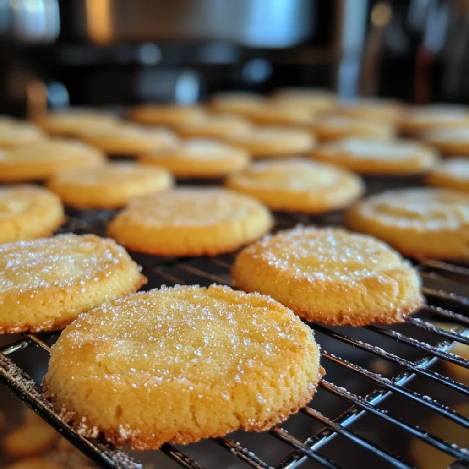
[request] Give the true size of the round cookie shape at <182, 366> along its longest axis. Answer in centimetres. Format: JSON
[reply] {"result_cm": 6.3}
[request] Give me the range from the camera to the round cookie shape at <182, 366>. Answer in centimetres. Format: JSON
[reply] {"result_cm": 19.0}
